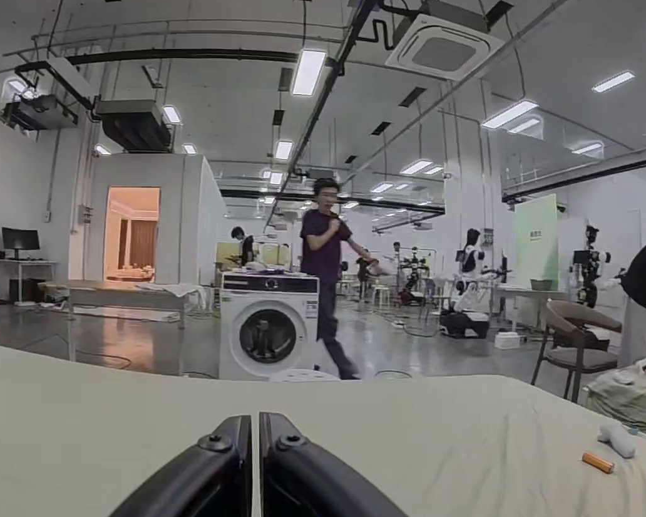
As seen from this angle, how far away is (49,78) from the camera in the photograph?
177.66 inches

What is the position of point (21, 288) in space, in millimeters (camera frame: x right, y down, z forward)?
(-4795, 480, 4280)

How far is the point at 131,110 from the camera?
497.0 centimetres

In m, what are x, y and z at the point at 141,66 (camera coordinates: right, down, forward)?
(-3.846, -4.322, 6.424)

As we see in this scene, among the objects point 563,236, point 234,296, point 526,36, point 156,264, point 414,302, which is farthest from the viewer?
point 414,302

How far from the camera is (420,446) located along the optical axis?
62.1 cm

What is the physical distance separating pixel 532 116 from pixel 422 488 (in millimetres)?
10179

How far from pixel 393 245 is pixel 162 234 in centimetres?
521.3

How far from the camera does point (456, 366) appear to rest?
3314 mm

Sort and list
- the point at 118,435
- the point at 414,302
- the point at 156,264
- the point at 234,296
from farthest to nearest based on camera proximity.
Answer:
the point at 414,302
the point at 156,264
the point at 234,296
the point at 118,435

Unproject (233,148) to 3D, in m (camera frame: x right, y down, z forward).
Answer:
(-2.326, -2.975, 9.019)

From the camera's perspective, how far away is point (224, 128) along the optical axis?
8861 millimetres

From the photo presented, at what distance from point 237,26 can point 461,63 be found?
4.17m

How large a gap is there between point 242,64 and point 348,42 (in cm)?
400.1

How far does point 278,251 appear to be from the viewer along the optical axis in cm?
785.3

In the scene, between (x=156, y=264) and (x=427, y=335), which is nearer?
(x=427, y=335)

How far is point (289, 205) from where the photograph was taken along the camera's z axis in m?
8.22

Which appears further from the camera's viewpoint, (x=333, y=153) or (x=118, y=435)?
(x=333, y=153)

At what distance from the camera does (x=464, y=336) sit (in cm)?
484.2

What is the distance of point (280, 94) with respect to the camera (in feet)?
27.15

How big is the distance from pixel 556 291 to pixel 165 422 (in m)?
5.31

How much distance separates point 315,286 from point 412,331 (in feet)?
11.84

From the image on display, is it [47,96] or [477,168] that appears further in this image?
[477,168]
